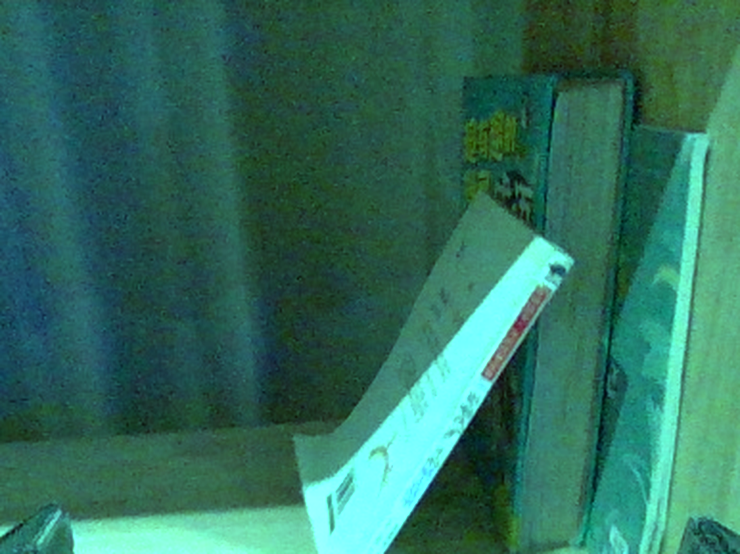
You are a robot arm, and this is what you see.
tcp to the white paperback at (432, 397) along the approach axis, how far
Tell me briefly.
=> About 24.0cm along the axis.
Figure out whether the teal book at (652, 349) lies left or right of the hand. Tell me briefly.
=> From what I can see, right.
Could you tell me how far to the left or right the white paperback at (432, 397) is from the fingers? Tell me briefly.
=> 5.3cm right, roughly.
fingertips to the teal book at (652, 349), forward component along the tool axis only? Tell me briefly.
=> Roughly 21.8cm ahead of the tips.
